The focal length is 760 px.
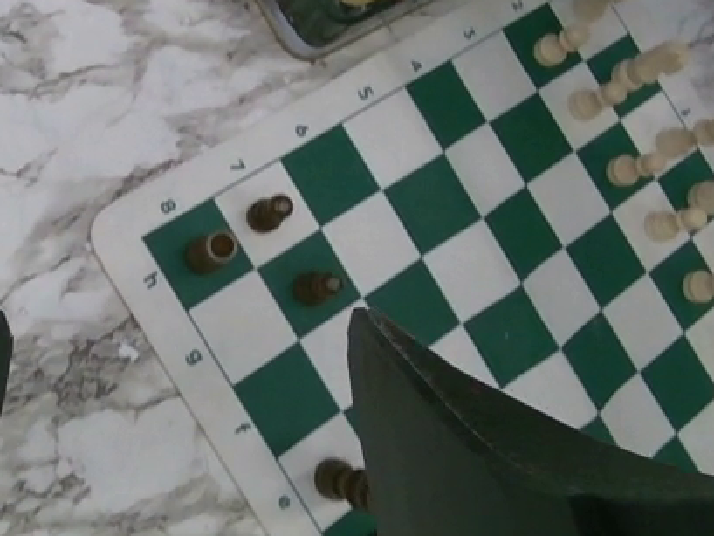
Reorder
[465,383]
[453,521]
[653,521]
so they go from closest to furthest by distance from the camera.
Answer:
[653,521]
[453,521]
[465,383]

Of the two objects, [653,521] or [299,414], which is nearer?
[653,521]

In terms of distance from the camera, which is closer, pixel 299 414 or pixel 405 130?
pixel 299 414

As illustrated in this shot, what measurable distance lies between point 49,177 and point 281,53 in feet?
0.411

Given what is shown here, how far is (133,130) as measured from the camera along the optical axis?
0.319m

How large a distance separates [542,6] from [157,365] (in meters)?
0.279

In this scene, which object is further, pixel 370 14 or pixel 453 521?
pixel 370 14

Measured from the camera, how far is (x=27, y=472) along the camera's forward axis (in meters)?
0.285

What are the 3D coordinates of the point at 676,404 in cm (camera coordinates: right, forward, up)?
(16.0, 42.6, -6.9)

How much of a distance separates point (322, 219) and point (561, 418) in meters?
0.153

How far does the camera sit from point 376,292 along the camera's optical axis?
1.179ft

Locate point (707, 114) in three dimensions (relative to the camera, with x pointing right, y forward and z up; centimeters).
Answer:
(19.4, 46.4, 8.8)

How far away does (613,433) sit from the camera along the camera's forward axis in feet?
1.328

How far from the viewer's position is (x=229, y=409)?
32.2 centimetres

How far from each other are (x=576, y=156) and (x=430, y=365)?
1.076 ft

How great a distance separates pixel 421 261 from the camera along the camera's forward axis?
1.218 ft

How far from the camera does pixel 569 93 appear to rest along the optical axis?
16.64 inches

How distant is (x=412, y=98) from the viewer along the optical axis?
0.377 meters

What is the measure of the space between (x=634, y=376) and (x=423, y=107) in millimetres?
174

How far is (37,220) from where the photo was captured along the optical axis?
29.7 cm

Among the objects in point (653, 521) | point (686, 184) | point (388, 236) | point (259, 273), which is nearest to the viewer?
point (653, 521)

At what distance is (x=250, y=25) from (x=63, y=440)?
0.205 meters

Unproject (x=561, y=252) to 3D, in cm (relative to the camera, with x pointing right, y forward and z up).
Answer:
(10.1, 40.7, 0.9)
